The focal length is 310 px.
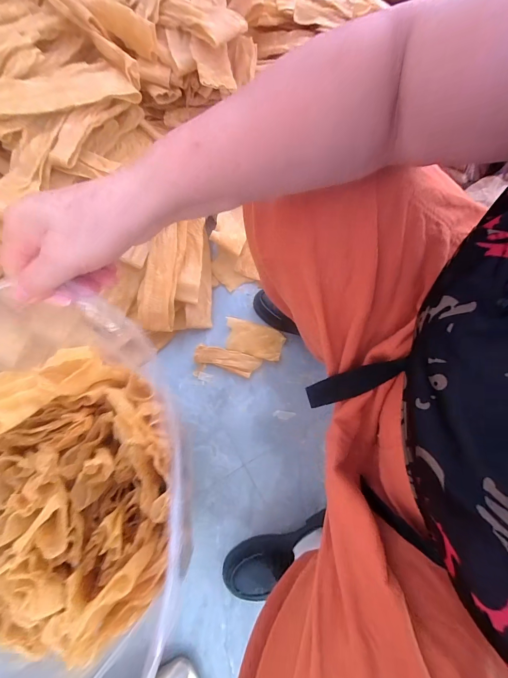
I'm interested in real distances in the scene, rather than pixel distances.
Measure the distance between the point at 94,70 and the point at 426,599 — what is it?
1.013m

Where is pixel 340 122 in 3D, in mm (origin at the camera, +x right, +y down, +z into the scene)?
(64, -161, 234)

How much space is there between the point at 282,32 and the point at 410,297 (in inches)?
31.62

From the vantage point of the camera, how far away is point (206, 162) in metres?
0.207

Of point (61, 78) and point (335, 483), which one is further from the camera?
point (61, 78)

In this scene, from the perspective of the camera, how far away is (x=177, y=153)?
20.2 cm

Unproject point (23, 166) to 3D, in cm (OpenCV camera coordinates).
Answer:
(-42.7, -32.0, 58.1)

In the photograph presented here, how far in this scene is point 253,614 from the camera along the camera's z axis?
56.1 centimetres

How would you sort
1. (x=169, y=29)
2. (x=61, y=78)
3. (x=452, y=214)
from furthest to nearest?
(x=169, y=29), (x=61, y=78), (x=452, y=214)

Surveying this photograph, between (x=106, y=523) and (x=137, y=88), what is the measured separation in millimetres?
812

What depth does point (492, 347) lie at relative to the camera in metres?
0.182

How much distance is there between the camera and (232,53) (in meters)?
0.710

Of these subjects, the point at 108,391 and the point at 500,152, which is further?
the point at 108,391

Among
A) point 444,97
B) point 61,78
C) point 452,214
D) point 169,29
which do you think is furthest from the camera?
point 169,29

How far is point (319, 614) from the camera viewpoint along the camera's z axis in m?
0.276

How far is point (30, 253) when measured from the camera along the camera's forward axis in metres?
0.213

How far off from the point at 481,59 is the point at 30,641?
0.610 meters

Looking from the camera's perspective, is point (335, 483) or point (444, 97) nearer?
point (444, 97)

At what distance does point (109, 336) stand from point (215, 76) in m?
0.581

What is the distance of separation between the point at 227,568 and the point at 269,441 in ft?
0.766

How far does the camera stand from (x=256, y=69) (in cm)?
72.9

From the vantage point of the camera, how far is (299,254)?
12.47 inches

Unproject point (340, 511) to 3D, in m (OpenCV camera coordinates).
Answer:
(0.089, 0.177, 0.322)
